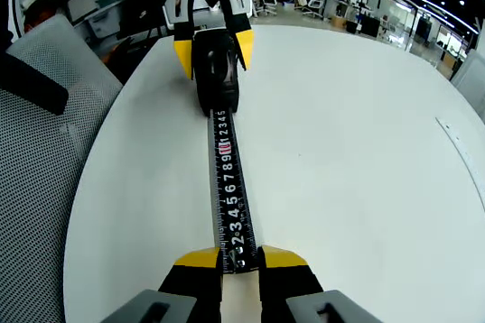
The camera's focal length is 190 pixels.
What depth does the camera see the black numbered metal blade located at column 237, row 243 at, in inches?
Somewhere near 4.7 inches.
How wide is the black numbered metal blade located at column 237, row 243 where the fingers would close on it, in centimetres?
Around 2.4 centimetres, I'd say.
